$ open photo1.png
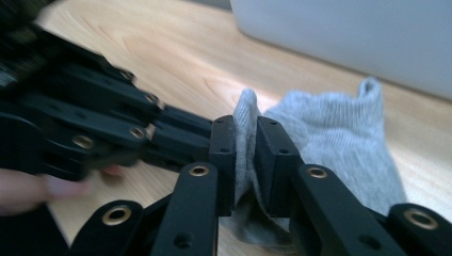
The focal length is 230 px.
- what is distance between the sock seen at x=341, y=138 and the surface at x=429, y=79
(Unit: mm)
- approx 69mm
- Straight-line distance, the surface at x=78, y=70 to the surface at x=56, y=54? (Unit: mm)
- ~11mm
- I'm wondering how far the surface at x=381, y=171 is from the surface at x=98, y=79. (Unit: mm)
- roughly 141mm
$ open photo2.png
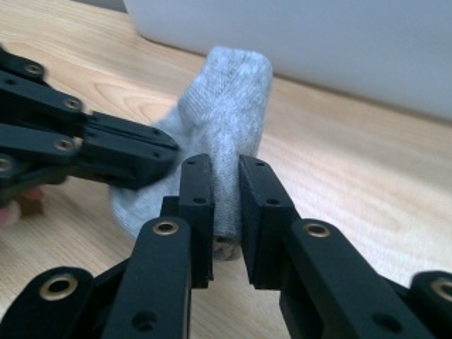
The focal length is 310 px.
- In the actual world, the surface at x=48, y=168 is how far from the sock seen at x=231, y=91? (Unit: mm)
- Straight line: 70mm.
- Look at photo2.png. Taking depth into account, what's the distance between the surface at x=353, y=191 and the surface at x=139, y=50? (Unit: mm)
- Around 183mm.
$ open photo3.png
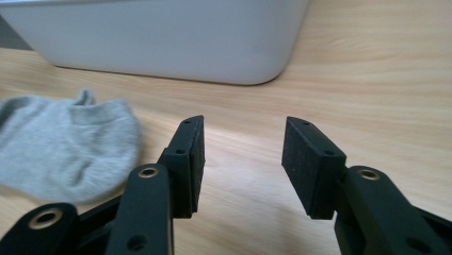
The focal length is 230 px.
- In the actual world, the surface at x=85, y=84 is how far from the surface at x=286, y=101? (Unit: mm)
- Close to 203mm.
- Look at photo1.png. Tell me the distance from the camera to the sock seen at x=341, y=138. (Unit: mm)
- 118mm from the camera.
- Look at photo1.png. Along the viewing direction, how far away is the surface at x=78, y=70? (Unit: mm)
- Maybe 117mm.
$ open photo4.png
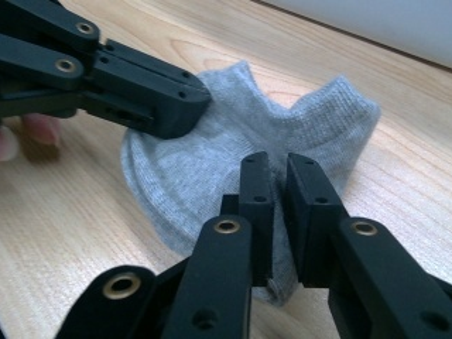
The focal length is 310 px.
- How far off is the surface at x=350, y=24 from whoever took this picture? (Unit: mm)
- 158mm or so.
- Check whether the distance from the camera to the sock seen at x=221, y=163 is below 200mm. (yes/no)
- Yes.
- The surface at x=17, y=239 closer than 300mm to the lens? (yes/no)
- Yes.
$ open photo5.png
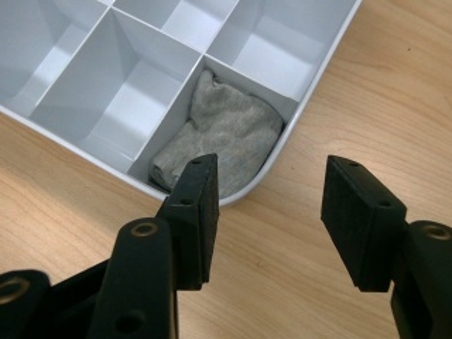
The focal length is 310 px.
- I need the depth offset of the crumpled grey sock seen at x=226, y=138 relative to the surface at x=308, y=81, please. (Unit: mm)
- Approximately -38mm.
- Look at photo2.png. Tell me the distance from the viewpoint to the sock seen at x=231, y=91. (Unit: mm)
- Close to 98mm.
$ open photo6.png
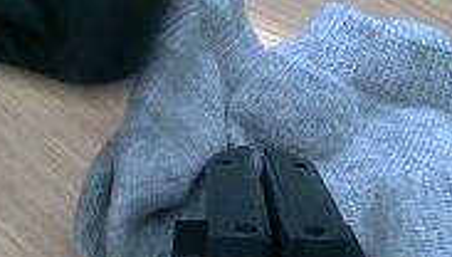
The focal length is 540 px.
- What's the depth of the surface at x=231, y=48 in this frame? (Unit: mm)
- 102mm from the camera.
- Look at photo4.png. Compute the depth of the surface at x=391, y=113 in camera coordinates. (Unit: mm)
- It's 132mm away.
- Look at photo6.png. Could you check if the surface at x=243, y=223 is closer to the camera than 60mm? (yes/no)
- No.
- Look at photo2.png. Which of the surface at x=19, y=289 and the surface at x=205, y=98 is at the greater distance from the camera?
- Looks like the surface at x=19, y=289.
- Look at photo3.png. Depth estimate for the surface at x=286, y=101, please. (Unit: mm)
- 170mm from the camera.
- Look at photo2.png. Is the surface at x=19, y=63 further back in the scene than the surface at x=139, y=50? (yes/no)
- No.
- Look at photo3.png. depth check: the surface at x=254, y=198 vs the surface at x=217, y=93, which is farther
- The surface at x=217, y=93 sits farther back.
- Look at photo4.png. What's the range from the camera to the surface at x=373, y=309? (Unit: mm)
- It's 50mm away.
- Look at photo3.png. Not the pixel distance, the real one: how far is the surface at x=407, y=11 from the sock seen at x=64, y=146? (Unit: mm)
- 319mm or so.
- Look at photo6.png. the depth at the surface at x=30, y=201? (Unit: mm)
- It's about 131mm away.
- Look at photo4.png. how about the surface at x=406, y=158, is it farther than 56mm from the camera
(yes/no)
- Yes.
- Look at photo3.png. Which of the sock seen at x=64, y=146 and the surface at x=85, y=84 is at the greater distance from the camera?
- The surface at x=85, y=84 is the farther one.
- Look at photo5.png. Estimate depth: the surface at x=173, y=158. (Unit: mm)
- Around 177mm.
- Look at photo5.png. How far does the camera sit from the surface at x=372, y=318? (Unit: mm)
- Depth: 190mm.
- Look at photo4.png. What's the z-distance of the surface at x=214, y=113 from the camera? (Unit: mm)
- Approximately 108mm.
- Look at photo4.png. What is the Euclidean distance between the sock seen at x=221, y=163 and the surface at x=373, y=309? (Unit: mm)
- ~62mm
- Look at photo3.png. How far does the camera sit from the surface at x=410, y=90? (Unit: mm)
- Its depth is about 156mm.
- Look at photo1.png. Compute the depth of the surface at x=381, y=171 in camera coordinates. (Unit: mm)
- Looks like 99mm.
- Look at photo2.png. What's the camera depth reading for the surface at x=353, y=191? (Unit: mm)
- Roughly 151mm from the viewpoint.
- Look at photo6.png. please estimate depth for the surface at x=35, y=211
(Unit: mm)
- I'd estimate 130mm.
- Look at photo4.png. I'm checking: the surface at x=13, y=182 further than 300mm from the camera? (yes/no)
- No.
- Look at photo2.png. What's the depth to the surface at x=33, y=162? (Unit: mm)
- 102mm, roughly.
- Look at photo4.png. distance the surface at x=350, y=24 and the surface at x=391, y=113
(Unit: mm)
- Roughly 59mm.
